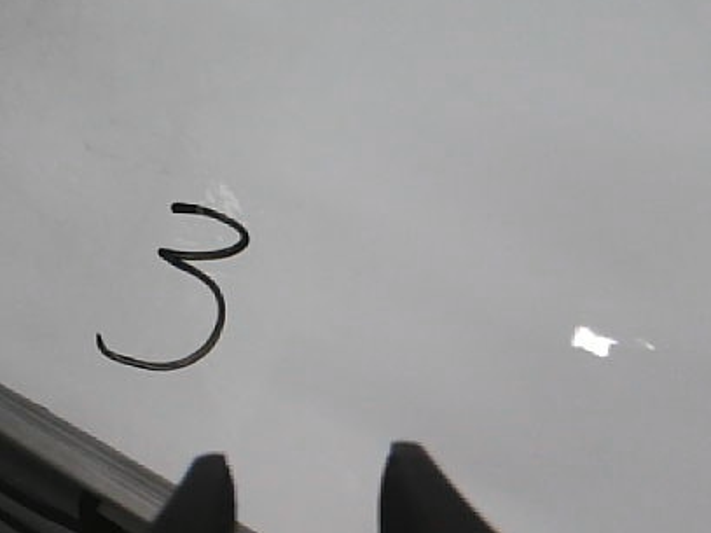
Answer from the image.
Between the point at column 306, row 456 and the point at column 664, row 201, the one lying at greater depth is the point at column 306, row 456.
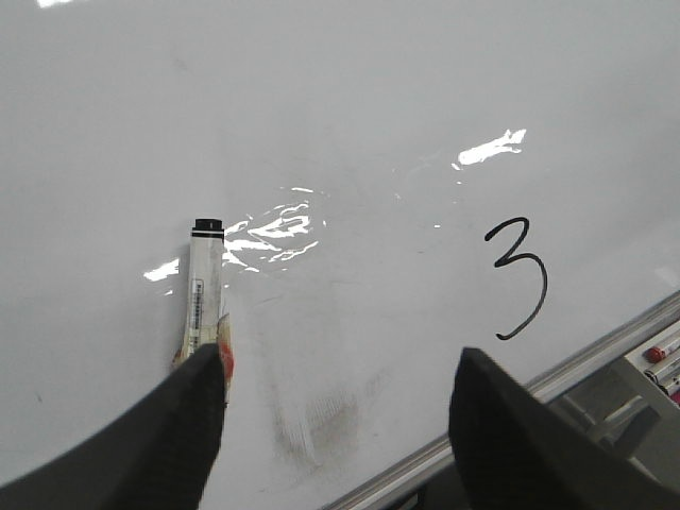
Between the point at column 338, row 429 and the point at column 138, row 443, the one lying at greater depth is the point at column 338, row 429.
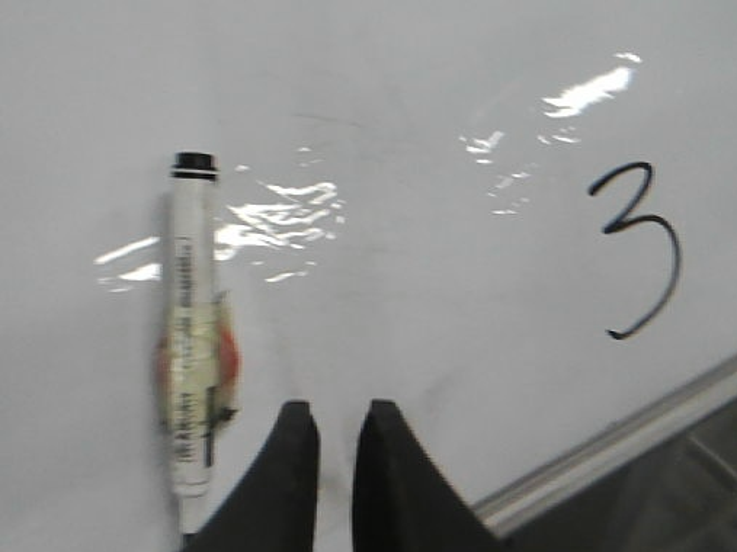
Between the point at column 534, row 154 and the point at column 98, row 161, the one lying at greater depth is the point at column 534, row 154.
